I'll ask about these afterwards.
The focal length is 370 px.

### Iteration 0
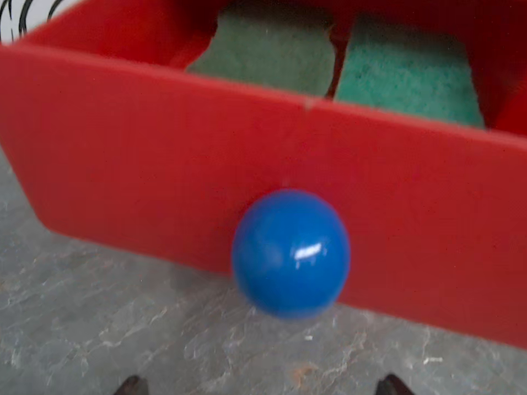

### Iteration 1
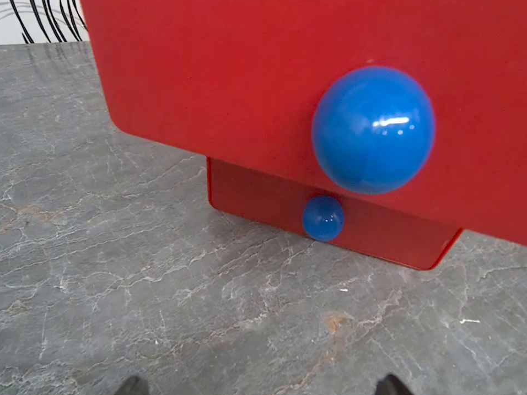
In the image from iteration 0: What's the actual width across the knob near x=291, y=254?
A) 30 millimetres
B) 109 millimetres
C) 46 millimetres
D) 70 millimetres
A) 30 millimetres
